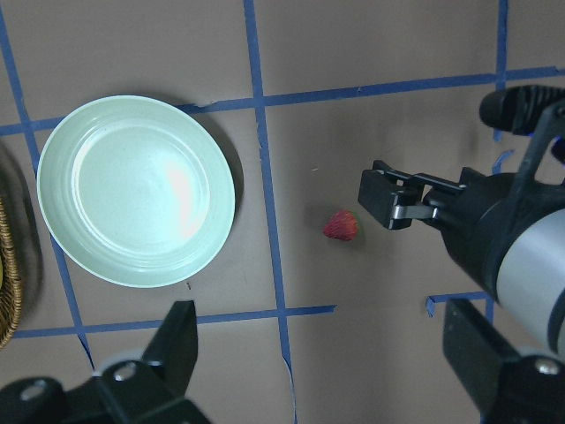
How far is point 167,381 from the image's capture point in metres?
0.111

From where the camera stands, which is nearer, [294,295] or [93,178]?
[93,178]

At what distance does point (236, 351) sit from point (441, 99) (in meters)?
0.358

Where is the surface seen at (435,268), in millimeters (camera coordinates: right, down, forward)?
(162, 64, 458)

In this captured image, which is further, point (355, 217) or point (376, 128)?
point (355, 217)

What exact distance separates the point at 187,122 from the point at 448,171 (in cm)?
26.8

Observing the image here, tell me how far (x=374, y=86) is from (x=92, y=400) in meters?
0.373

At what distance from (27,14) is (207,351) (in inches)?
15.52

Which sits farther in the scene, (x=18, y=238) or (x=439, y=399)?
(x=439, y=399)

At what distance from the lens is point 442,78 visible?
401mm

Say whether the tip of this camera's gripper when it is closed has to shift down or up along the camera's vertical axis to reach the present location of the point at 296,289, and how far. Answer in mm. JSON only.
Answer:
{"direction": "down", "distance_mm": 50}

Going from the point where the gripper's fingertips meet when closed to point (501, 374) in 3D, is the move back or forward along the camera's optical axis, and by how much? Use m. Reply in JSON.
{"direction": "back", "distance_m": 0.053}

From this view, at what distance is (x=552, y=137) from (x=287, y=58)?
0.252 m

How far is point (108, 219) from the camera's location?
435mm

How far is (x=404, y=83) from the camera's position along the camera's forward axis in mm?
403

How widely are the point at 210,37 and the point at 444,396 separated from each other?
488mm

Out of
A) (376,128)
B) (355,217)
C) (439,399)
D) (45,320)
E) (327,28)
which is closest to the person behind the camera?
(327,28)

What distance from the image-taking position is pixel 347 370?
1.629ft

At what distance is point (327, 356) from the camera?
0.491 metres

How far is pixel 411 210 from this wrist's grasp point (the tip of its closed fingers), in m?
0.140

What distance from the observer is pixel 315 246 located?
45.1cm

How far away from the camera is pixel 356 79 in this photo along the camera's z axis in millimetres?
401

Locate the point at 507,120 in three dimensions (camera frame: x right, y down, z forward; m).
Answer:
(0.136, -0.056, 0.258)

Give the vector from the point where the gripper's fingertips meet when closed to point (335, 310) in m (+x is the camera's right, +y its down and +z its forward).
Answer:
(0.041, 0.076, 0.314)

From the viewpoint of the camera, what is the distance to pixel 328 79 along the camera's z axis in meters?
0.401

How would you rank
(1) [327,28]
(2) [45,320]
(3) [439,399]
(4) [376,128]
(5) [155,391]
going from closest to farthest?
(5) [155,391], (1) [327,28], (4) [376,128], (2) [45,320], (3) [439,399]

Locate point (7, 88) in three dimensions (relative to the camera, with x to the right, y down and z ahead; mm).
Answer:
(-278, -120, 404)
